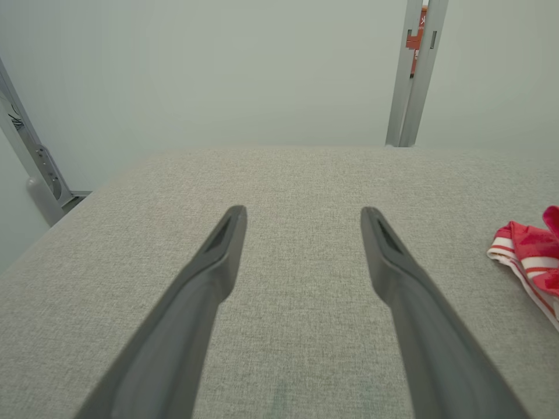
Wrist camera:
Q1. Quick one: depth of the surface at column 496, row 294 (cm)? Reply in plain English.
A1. In camera coordinates, the surface at column 496, row 294 has a depth of 19.6 centimeters.

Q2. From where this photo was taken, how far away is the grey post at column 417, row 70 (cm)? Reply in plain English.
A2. The z-distance from the camera to the grey post at column 417, row 70 is 60.6 centimeters.

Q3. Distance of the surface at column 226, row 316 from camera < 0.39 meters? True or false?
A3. True.

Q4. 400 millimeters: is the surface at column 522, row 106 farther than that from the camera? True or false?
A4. True.

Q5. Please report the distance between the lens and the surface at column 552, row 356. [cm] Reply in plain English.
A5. The surface at column 552, row 356 sits 16.1 centimeters from the camera.

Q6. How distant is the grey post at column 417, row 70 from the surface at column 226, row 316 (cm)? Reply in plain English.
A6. The straight-line distance between the surface at column 226, row 316 and the grey post at column 417, row 70 is 66.0 centimeters.

